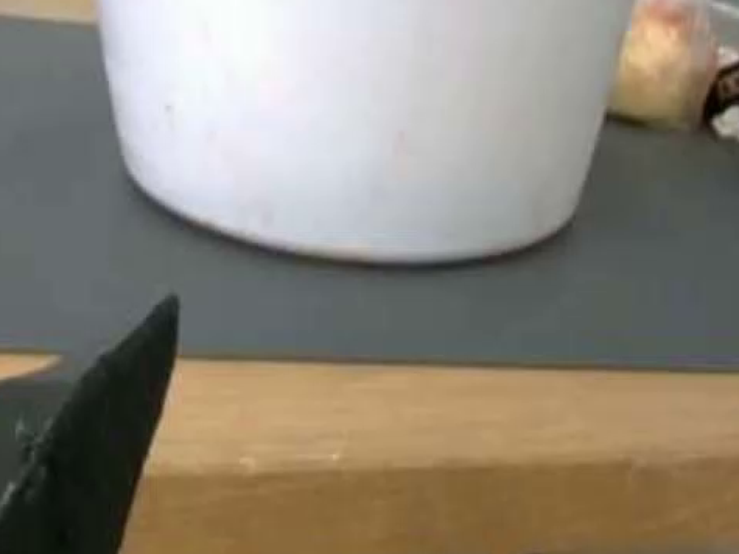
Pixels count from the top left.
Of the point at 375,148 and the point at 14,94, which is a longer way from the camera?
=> the point at 14,94
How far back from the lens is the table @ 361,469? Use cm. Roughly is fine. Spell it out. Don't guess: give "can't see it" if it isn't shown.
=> seventeen centimetres
